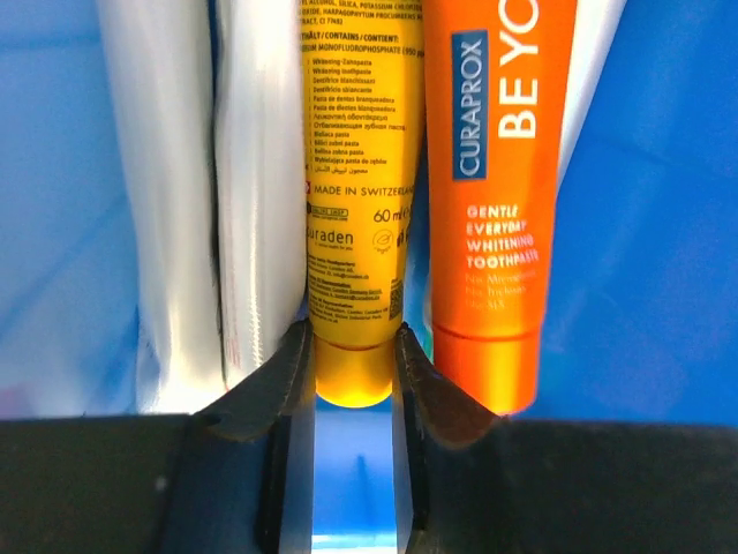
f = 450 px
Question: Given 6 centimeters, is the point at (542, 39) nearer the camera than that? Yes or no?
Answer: No

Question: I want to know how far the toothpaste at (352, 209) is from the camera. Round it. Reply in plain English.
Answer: 11 centimeters, roughly.

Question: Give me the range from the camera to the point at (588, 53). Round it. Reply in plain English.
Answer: It's about 11 centimeters away.

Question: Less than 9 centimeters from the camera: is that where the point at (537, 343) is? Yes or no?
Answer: No

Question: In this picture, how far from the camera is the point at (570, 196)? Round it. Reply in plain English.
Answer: Its depth is about 13 centimeters.

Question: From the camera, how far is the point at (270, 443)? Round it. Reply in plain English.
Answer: About 6 centimeters.

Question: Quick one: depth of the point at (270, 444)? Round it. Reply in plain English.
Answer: The camera is 6 centimeters from the point at (270, 444).

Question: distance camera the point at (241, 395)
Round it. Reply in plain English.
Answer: That's 9 centimeters.

